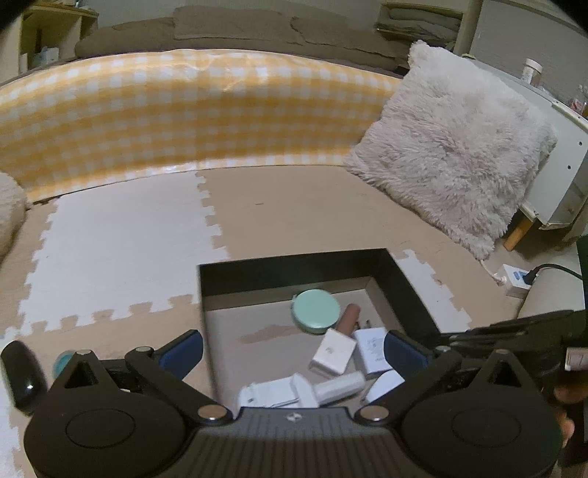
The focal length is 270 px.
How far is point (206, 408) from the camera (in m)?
0.062
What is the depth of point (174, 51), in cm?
30.5
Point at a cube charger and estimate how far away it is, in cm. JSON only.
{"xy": [333, 353], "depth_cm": 23.9}
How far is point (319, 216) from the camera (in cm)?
42.6
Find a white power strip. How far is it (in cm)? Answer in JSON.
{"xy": [515, 279], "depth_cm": 38.6}
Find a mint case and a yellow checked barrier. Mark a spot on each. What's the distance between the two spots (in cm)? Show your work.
Mint case: pixel (317, 311), depth ≈ 27.7 cm
Yellow checked barrier: pixel (184, 114), depth ≈ 36.4 cm
Offset across the image ≈ 35.1 cm
Depth offset = 36.4 − 27.7 = 8.7 cm
Distance = √(offset across the image² + depth offset²) = √(35.1² + 8.7²) = 36.2 cm
